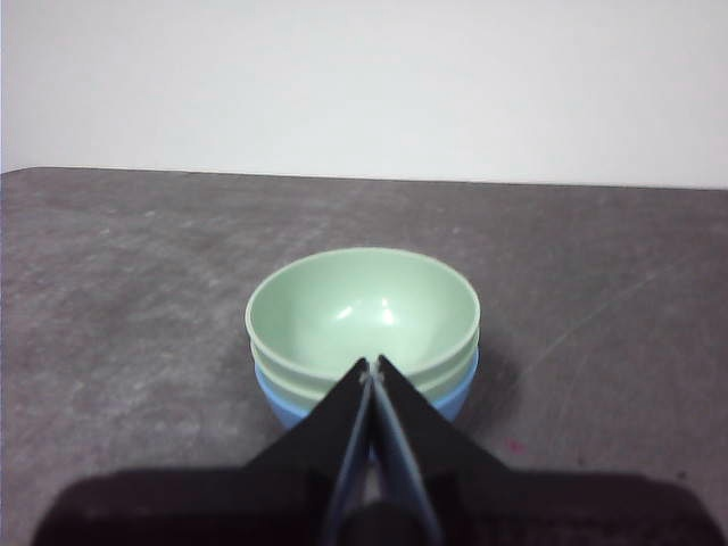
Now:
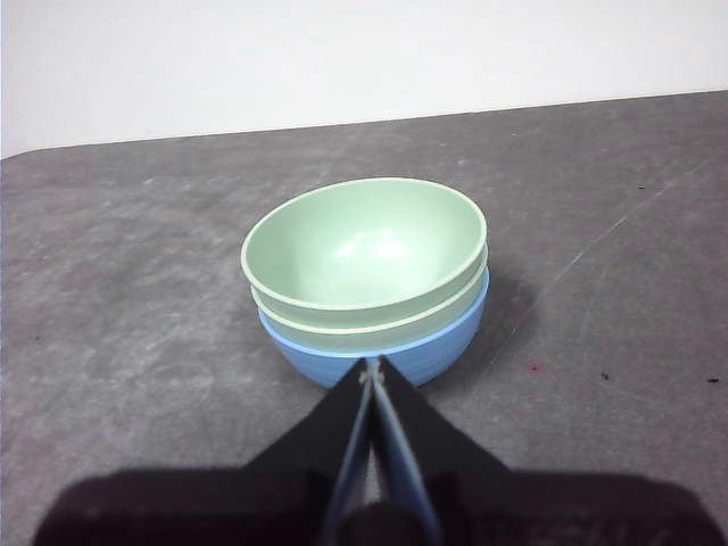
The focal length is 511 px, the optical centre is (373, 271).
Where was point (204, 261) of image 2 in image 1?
[199, 302]
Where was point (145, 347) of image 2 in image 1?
[133, 386]
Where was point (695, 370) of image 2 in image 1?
[665, 465]
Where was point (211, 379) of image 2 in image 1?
[197, 426]
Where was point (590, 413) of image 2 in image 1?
hidden
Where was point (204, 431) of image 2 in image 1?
hidden
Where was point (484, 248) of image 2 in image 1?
[475, 333]
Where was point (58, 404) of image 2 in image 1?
[42, 437]
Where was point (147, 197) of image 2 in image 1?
[147, 229]
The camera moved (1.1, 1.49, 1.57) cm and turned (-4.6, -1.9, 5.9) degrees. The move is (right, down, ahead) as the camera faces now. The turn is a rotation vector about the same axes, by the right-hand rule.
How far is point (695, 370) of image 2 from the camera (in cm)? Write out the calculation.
Same point in image 1: (665, 465)
Lens distortion: small
Corrected for the turn = (665, 465) rotated by (4.6, 1.9, -5.9) degrees = (697, 391)
Parallax in y = 391 - 370 = 21 px
Pixels from centre = 391 - 271 = 120 px
Depth = (focal length · move down - pixels from centre · move ahead) / parallax = (511 · 1.49 - 120 · 1.57) / 21 = (761.39 - 188.4) / 21 = 572.99 / 21 = 27.3 cm
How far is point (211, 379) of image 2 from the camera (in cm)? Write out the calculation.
Same point in image 1: (197, 426)
Lens distortion: small
Corrected for the turn = (197, 426) rotated by (4.6, 1.9, -5.9) degrees = (234, 397)
Parallax in x = 234 - 211 = 23 px
Pixels from centre = 234 - 373 = -139 px
Depth = (focal length · move right - pixels from centre · move ahead) / parallax = (511 · 1.1 - (-139) · 1.57) / 23 = (562.1 - (-218.23)) / 23 = 780.33 / 23 = 33.9 cm
